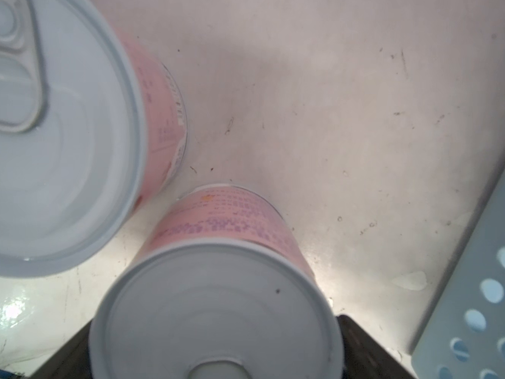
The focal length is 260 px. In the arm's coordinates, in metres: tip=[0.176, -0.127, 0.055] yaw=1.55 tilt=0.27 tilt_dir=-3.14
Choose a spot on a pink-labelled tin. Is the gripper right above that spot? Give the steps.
Pink-labelled tin: pixel (214, 334)
Where the gripper would land: (225, 329)
Gap right in the picture ≈ -0.003 m
Gap up in the picture ≈ 0.013 m
Picture right, in the arm's axes = (cos(yaw), sin(yaw)) = (cos(1.55), sin(1.55)) = (0.021, 1.000)
Picture up, in the arm's axes = (-sin(yaw), cos(yaw)) = (-1.000, 0.021)
Move = gap right · picture right + gap up · picture up = -0.003 · (0.021, 1.000) + 0.013 · (-1.000, 0.021) = (-0.013, -0.003) m
New position = tip + move = (0.176, -0.127) + (-0.013, -0.003) = (0.163, -0.130) m
Distance to move = √((-0.013)² + (-0.003)²) = 0.013 m
Lined up (within 0.02 m)? 0.013 < 0.02, so yes
